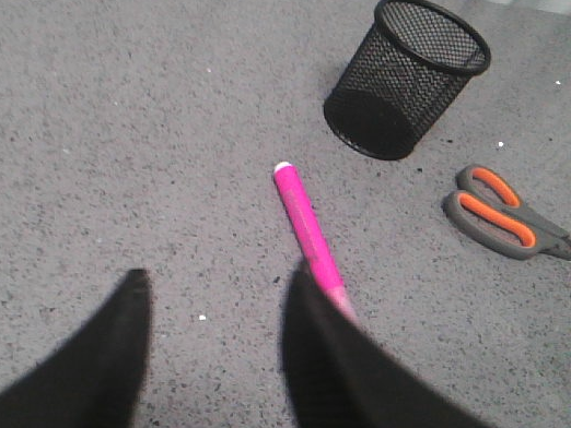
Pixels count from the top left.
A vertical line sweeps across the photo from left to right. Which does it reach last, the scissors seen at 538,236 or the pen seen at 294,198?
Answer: the scissors
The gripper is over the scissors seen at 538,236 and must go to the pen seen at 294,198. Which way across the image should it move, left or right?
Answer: left
